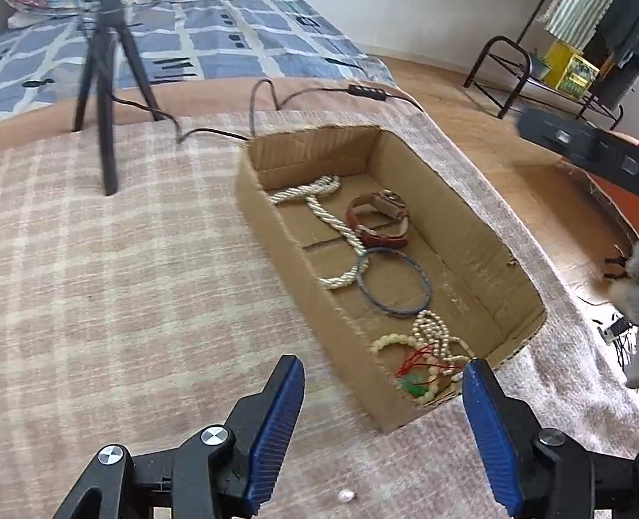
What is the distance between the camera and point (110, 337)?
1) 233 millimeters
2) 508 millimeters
1)
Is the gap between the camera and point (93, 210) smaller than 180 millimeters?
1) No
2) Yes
1)
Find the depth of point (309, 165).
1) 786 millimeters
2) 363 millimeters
2)
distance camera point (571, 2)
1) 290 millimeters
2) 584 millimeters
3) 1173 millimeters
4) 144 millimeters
3)
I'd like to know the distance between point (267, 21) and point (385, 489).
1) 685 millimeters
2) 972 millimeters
2)
